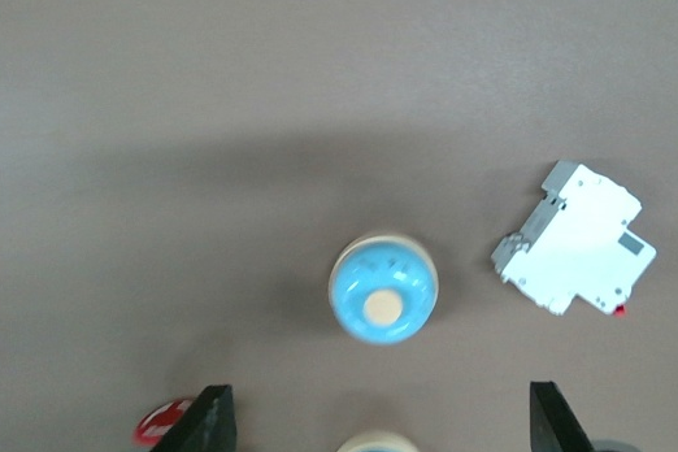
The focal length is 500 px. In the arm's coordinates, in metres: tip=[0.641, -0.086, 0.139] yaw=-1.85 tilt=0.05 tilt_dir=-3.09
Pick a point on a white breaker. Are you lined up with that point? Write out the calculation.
White breaker: at (574, 248)
Going straight down, the gripper lands at: (388, 288)
Gap right in the image ≈ 0.101 m
Gap up in the image ≈ 0.018 m
Image right, in the arm's axes = (cos(yaw), sin(yaw)) = (cos(-1.85), sin(-1.85)) = (-0.276, -0.961)
Image up, in the arm's axes = (-sin(yaw), cos(yaw)) = (0.961, -0.276)
Move = gap right × image right + gap up × image up = 0.101 × (-0.276, -0.961) + 0.018 × (0.961, -0.276) = (-0.011, -0.102) m
Target = tip + move = (0.641, -0.086) + (-0.011, -0.102) = (0.630, -0.188) m
Distance to move = √((-0.011)² + (-0.102)²) = 0.103 m
Lined up (within 0.02 m)? 0.103 ≥ 0.02, so no
